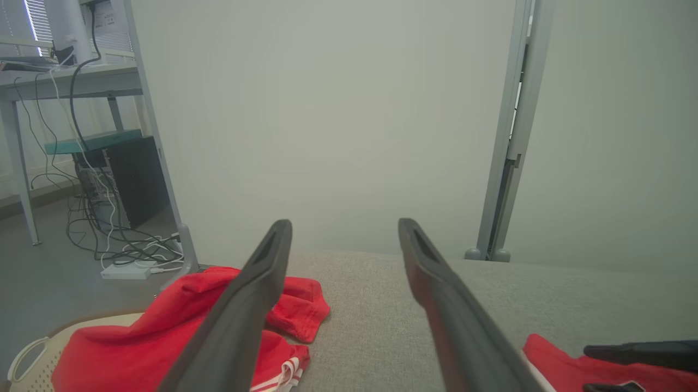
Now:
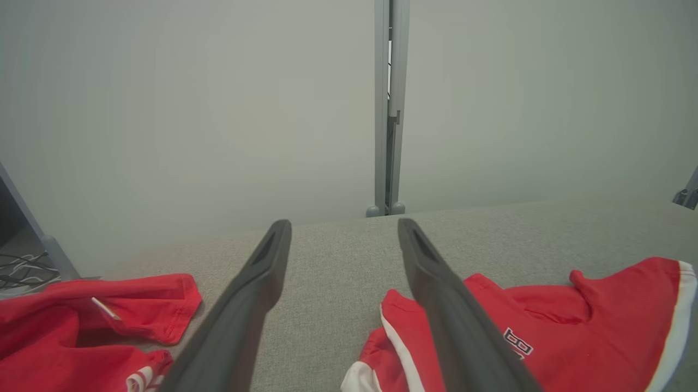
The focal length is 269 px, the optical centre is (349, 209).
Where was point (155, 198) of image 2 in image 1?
[273, 207]
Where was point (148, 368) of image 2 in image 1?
[296, 359]
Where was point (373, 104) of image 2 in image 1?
[492, 145]
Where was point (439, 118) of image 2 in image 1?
[565, 167]
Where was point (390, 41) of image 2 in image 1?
[521, 83]
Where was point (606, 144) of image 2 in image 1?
out of view
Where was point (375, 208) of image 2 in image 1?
[476, 251]
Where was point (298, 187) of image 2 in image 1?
[400, 217]
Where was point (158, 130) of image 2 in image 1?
[290, 151]
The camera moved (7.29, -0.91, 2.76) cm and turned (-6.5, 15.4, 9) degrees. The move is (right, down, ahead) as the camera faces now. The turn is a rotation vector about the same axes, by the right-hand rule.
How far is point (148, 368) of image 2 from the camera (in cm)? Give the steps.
Same point in image 1: (296, 359)
Lens distortion: too large to triangulate
Estimated depth ≈ 21.5 cm
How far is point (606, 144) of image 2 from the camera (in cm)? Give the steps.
Same point in image 1: out of view, so can't triangulate
Estimated depth ≈ 74.1 cm
